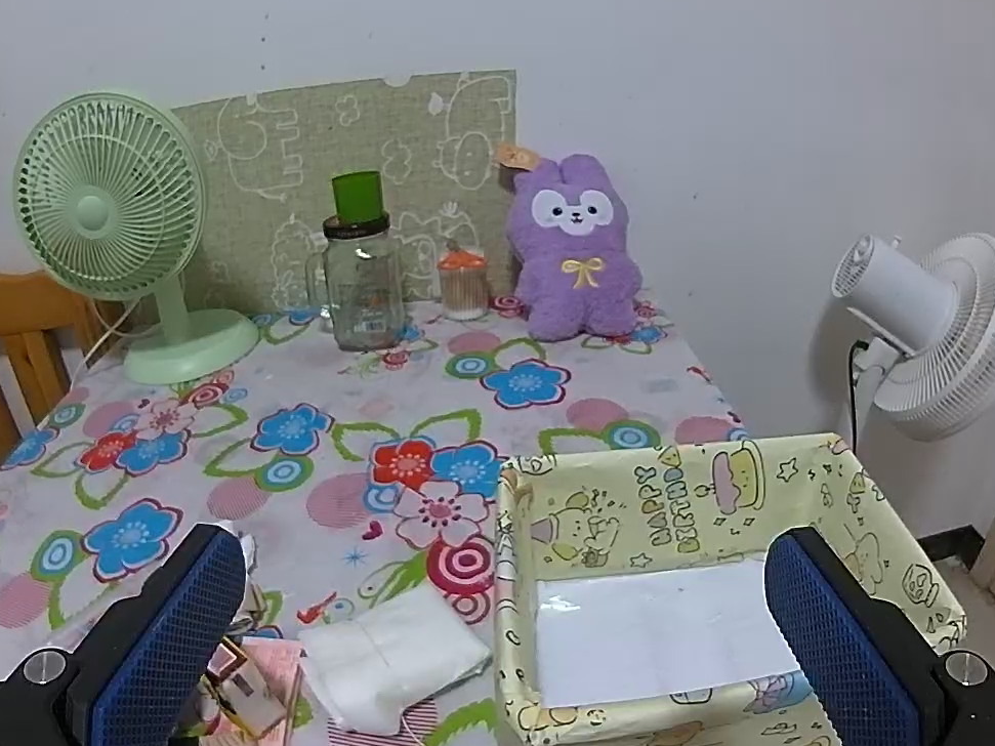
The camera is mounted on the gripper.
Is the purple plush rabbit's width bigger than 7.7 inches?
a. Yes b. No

b

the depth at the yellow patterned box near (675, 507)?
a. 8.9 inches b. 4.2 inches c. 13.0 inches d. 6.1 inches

c

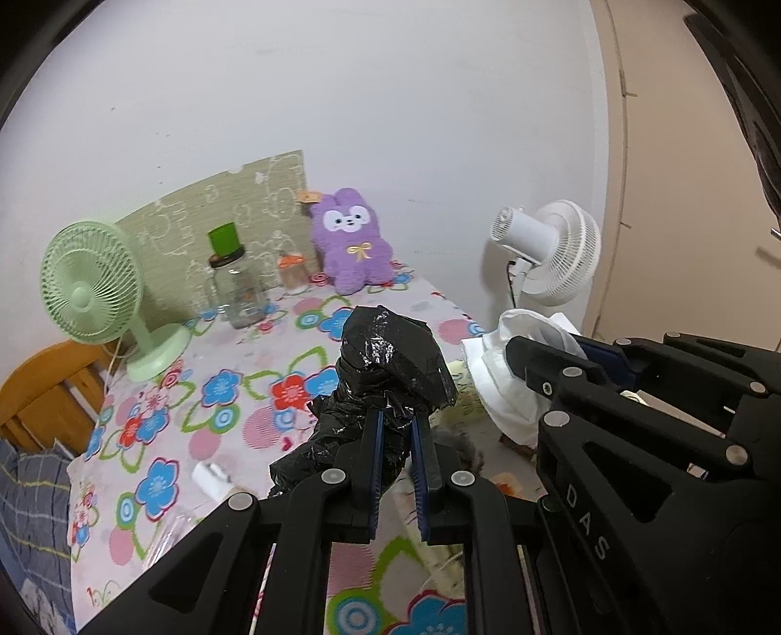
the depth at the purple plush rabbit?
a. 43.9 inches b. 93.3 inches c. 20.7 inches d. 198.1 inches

c

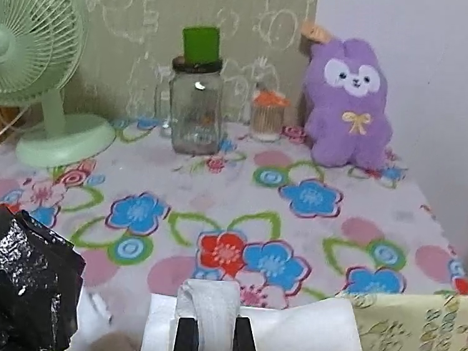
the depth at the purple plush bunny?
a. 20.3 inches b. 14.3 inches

a

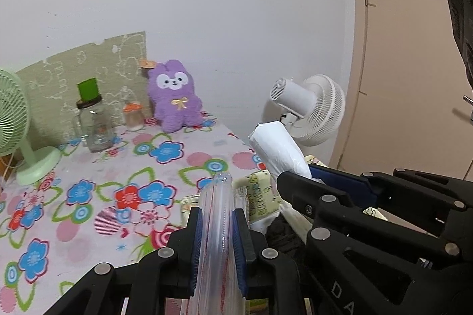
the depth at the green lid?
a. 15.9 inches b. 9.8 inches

a

